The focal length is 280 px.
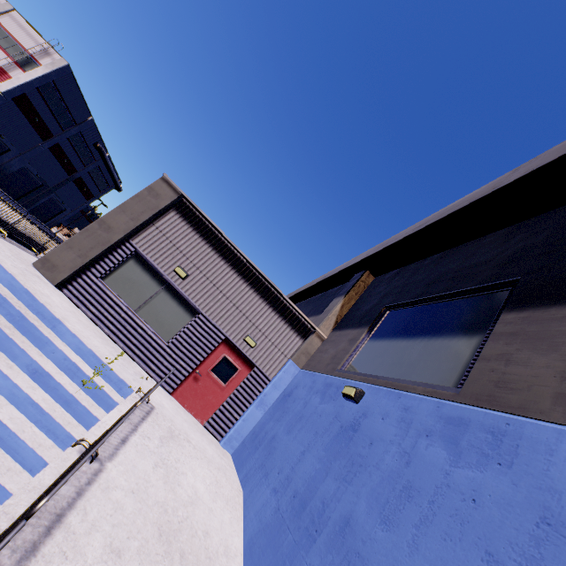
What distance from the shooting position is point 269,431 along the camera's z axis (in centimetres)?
823

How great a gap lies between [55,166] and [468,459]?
179 feet

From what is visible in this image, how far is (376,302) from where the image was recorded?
9641 millimetres

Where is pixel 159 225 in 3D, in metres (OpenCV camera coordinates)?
(-4.39, -2.06, 10.07)

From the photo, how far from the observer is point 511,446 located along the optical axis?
3.17 meters

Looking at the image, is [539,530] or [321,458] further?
[321,458]

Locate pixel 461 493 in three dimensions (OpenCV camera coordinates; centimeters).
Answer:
(200, 237, 318)

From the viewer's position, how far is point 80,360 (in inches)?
244

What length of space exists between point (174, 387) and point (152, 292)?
10.7 ft

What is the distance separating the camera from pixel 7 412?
441 cm

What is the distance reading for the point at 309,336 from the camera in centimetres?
1076

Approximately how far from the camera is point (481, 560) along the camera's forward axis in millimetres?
2629

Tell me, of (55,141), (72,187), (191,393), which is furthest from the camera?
(72,187)

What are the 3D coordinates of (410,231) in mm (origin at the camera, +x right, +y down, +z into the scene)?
(4202, -1701, 9305)

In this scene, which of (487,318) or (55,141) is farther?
(55,141)

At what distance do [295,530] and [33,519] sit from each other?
361 centimetres

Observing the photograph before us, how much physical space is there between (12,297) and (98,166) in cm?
5187

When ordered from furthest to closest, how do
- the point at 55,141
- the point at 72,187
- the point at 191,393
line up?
the point at 72,187 → the point at 55,141 → the point at 191,393

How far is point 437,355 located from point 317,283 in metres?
10.8

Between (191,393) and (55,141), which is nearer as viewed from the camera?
(191,393)

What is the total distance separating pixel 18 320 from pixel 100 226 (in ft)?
14.7

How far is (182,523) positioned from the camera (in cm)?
454

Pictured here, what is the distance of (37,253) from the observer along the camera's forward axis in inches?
408
